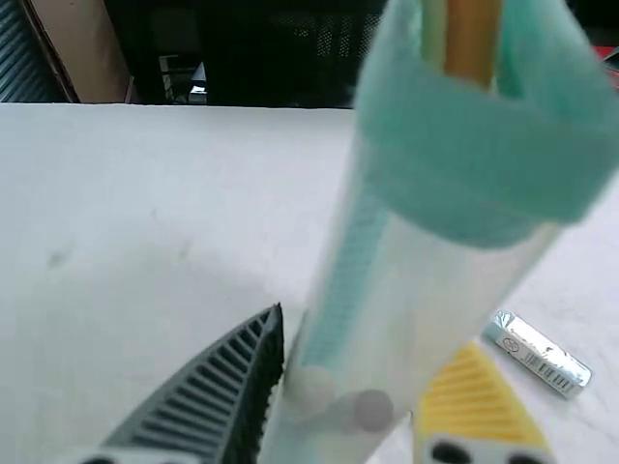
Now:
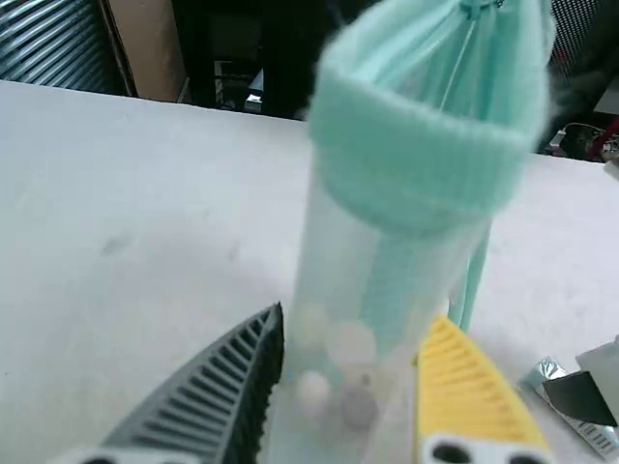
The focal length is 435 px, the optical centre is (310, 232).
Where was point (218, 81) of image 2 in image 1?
[165, 77]
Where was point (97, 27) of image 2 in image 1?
[26, 35]
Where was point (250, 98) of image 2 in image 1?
[193, 90]
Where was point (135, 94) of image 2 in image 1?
[76, 99]
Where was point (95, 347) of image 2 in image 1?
[50, 363]
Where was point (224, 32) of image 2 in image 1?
[164, 25]
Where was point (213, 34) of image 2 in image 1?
[152, 29]
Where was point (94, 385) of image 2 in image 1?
[53, 401]
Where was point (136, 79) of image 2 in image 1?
[75, 84]
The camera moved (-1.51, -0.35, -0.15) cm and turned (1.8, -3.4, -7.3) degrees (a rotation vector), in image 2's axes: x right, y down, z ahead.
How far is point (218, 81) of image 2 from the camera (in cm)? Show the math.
Match in image 1: (165, 77)
Lens distortion: small
With the camera's turn undone = (165, 77) rotated by (-1.8, 3.4, 7.3) degrees = (214, 80)
Parallax in x = 214 - 218 = -4 px, too small to triangulate
Depth by eye ≈ 157.0 cm
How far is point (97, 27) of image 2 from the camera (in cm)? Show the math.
Match in image 1: (26, 35)
Lens distortion: small
With the camera's turn undone = (26, 35) rotated by (-1.8, 3.4, 7.3) degrees = (90, 26)
Parallax in x = 90 - 97 = -7 px, too small to triangulate
Depth by eye ≈ 86.4 cm
